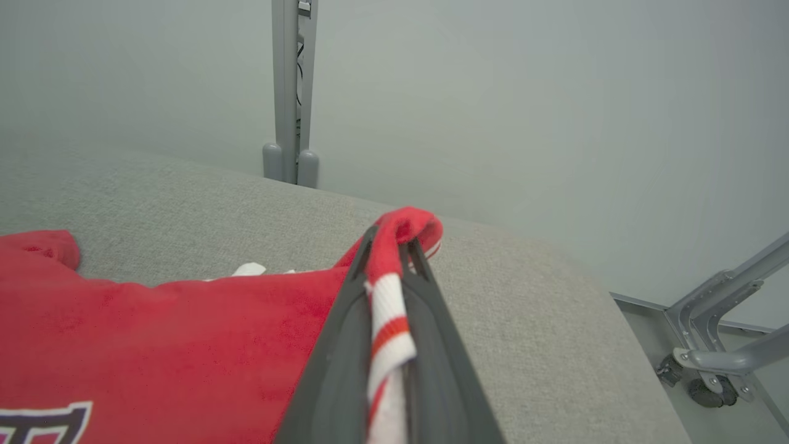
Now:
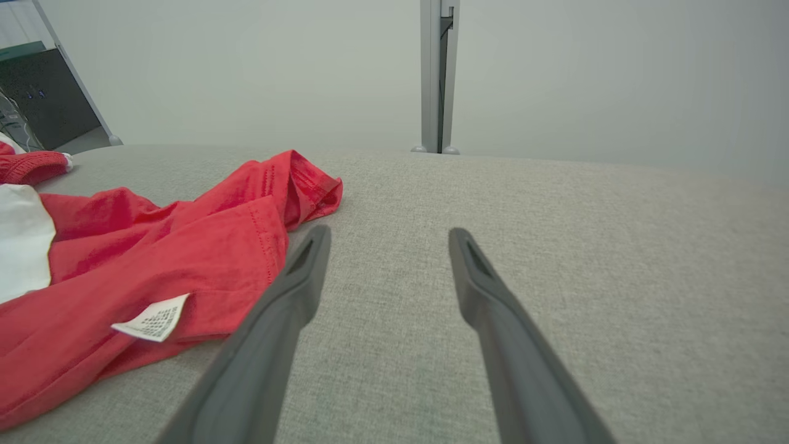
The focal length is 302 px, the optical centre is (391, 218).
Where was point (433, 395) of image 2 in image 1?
out of view
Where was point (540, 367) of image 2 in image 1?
on the gripper
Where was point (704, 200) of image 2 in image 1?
[463, 295]
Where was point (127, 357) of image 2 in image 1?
out of view
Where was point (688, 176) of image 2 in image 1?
[466, 256]
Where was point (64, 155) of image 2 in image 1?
out of view
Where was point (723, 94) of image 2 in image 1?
[537, 153]
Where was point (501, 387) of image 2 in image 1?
on the gripper
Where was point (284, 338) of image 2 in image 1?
on the gripper
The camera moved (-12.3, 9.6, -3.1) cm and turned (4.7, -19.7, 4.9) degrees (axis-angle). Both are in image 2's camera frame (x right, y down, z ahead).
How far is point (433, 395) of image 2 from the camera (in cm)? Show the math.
Same point in image 1: out of view, so can't triangulate
Estimated depth ≈ 14.4 cm
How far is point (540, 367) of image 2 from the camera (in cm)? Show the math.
Same point in image 1: it moves with the camera, so can't triangulate
Estimated depth ≈ 6.1 cm
